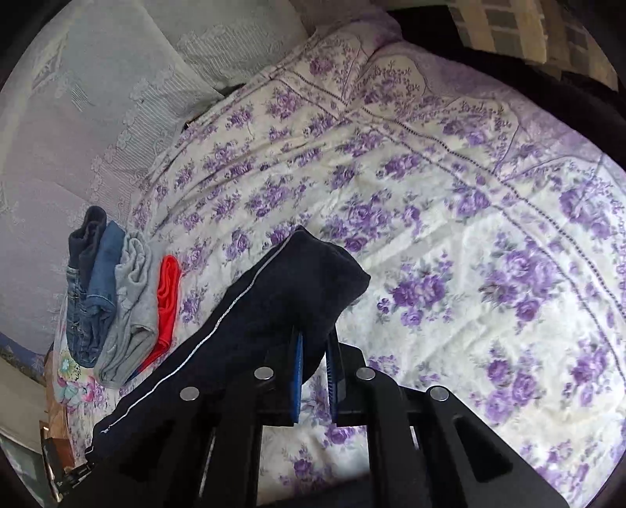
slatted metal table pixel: Not in the image.
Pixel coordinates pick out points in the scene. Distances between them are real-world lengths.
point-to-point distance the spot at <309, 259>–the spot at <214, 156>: 34 centimeters.
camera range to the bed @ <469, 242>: 16 centimeters.
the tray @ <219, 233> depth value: Tray not visible.
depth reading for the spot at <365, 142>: 31 centimeters.
